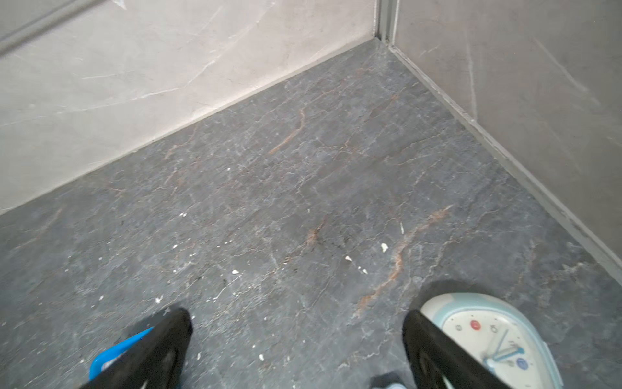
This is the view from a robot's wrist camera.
For this image, determine the depth of the surface at (125, 270). Report lengths in cm.
About 36.5 cm.
Which one is more distant from the lens: the surface at (547, 204) or the surface at (428, 67)?
The surface at (428, 67).
I'd like the distance from the camera to the surface at (259, 268). Report lengths in cm.
About 31.4 cm.
The surface at (306, 159) or the surface at (380, 376), which one's closer?
The surface at (380, 376).
From this vantage point, how far off is the surface at (62, 105) (cm)?
About 42.7 cm.
Based on this photo, what's the distance between the surface at (380, 376) and the surface at (62, 105) (cm)?
About 67.9 cm.
